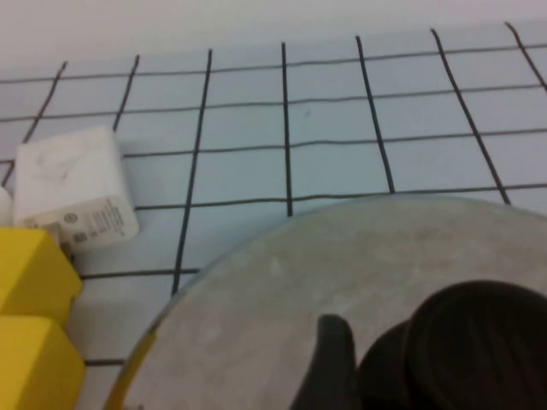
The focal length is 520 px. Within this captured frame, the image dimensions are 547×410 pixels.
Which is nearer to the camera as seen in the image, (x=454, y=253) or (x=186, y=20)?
(x=454, y=253)

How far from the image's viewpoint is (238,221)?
0.26 meters

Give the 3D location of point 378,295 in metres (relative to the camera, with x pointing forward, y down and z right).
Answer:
(0.218, 0.033, 0.045)

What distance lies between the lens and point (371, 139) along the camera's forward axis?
11.46 inches

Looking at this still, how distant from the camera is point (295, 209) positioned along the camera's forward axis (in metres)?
0.26

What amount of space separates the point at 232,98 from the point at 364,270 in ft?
0.53

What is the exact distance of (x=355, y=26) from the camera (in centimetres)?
35.3

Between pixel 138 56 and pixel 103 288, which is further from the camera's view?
pixel 138 56

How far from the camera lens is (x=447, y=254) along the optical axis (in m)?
0.23

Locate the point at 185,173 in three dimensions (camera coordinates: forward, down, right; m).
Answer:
(0.284, -0.023, -0.048)

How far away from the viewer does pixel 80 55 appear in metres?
0.36

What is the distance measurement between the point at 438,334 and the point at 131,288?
151 mm

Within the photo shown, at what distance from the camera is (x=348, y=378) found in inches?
3.49

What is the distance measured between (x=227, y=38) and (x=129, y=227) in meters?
0.17

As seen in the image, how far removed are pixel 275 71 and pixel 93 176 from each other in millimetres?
161

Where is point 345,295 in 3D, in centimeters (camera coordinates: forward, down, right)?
(21.8, 3.4, 3.1)

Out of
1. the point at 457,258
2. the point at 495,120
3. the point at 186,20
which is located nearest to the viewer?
the point at 457,258

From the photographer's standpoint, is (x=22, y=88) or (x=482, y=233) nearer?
(x=482, y=233)

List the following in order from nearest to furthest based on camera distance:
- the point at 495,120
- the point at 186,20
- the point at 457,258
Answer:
the point at 457,258 → the point at 495,120 → the point at 186,20

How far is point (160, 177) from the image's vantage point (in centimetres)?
28.3

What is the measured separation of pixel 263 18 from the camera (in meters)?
0.34

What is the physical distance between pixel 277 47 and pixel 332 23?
0.133 ft

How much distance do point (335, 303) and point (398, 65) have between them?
194 millimetres
